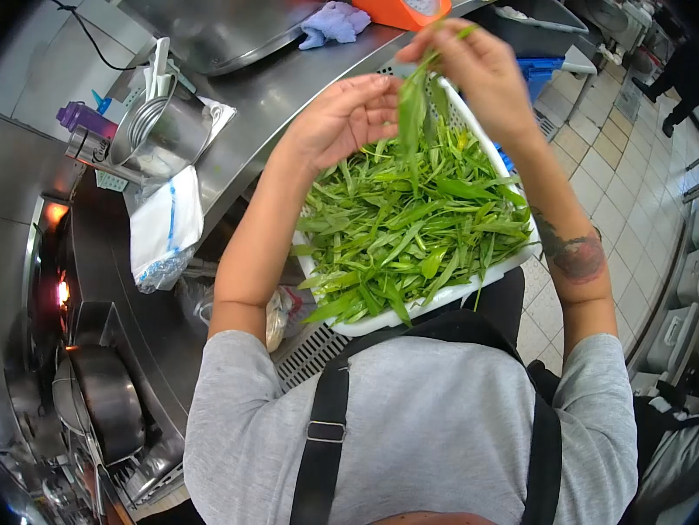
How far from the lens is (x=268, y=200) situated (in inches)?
10.10

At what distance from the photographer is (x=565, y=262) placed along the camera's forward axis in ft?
0.707

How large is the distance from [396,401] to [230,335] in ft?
0.585

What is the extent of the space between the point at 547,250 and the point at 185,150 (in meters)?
0.565

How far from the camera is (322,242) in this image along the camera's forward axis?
41.4 centimetres

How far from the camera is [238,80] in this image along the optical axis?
48.3 centimetres

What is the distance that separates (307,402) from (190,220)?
0.329 m

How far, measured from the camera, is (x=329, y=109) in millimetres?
206

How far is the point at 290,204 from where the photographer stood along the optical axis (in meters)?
0.270

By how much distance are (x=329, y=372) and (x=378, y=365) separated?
0.048 m

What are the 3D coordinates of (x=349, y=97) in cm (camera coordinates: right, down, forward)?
(-0.1, -14.3, 20.1)

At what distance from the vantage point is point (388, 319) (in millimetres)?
359

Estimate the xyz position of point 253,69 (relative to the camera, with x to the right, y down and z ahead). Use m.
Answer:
(-0.209, -0.423, 0.449)

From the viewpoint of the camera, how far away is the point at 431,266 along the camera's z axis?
0.328 metres

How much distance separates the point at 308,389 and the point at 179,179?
407 millimetres

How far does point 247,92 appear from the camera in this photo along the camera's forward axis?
514 millimetres

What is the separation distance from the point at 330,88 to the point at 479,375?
0.316m

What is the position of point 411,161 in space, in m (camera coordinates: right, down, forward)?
(0.054, -0.089, 0.220)
